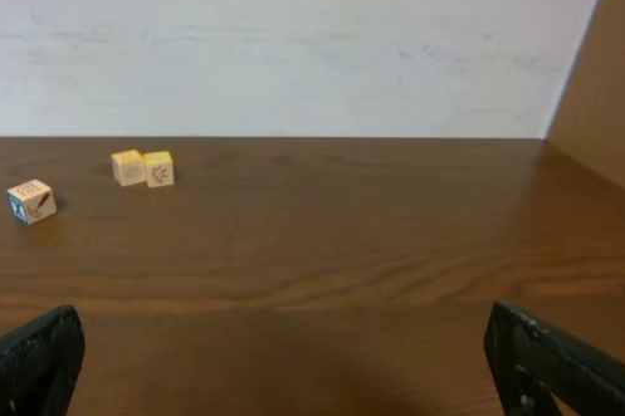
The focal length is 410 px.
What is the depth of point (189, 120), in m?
0.584
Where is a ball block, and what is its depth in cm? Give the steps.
Position in the image: (126, 160)
Edges: (125, 151), (132, 184)
Apparent span = sqrt((132 - 125)^2 + (184 - 151)^2) = 34 px
Physical span: about 3.9 cm
Distance = focal length * physical span / apparent span = 410 * 3.9 / 34 = 47.0 cm
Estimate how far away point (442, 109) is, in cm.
62.6
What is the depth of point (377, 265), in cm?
37.6
